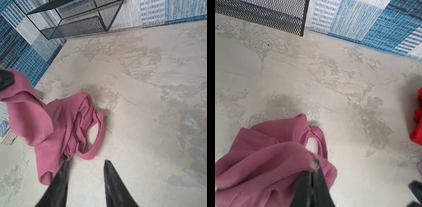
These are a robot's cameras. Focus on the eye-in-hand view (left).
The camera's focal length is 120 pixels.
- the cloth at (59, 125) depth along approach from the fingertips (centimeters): 14
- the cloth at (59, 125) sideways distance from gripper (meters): left 0.06
